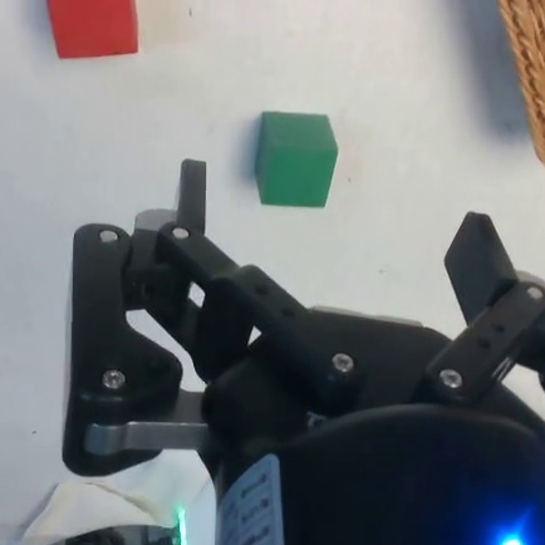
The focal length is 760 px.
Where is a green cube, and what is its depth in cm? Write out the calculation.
Pixel: (295, 158)
Edges: (292, 206), (298, 113)
Size in the image = sqrt((298 - 292)^2 + (206 - 113)^2) = 93 px
Physical size ≈ 6.9 cm
Distance from the camera = focal length * physical size / size in the image = 760 * 6.9 / 93 = 56.4 cm
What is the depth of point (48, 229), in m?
0.621
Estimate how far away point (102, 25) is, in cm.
46.3
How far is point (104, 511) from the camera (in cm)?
86.9
